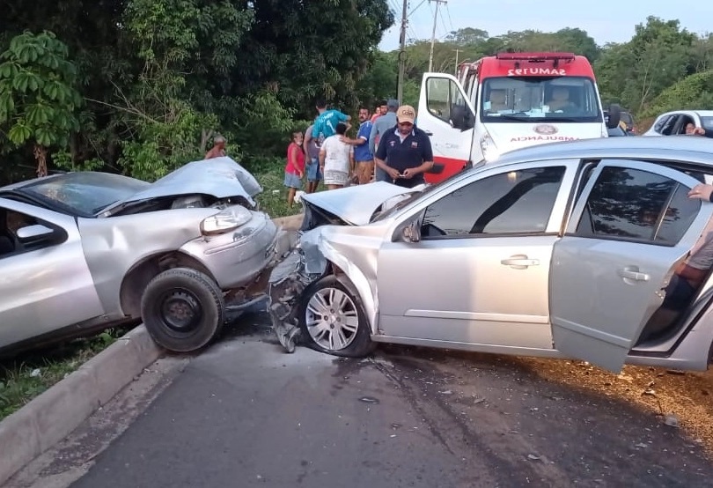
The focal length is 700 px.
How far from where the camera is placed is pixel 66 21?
45.0 feet

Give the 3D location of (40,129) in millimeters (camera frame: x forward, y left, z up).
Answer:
(9484, 4276, 1540)

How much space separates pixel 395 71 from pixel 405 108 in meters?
37.0

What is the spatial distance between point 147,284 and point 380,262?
2.05 m

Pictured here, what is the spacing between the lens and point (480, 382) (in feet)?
16.1

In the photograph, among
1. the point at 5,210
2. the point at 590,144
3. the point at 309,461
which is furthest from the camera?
the point at 5,210

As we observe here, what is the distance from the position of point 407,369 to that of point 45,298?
2.81 m

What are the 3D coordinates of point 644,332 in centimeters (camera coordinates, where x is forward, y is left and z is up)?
(422, -173, -53)

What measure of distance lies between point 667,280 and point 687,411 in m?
1.02

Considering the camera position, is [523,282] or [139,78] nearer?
[523,282]

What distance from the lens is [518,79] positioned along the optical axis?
33.7 ft

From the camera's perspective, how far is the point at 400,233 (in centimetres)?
505

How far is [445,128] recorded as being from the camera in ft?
34.8

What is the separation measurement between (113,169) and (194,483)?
42.2 ft

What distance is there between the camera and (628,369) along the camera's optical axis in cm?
512

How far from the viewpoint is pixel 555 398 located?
15.2 ft

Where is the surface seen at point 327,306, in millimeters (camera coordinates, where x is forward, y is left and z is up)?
(5363, 225, -474)

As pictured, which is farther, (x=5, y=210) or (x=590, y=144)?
(x=5, y=210)

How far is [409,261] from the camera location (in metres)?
4.92

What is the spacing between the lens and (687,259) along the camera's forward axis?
404cm

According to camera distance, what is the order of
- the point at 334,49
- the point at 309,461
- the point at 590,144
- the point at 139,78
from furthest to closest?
1. the point at 334,49
2. the point at 139,78
3. the point at 590,144
4. the point at 309,461

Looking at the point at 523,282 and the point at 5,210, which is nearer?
the point at 523,282

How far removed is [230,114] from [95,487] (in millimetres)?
14761
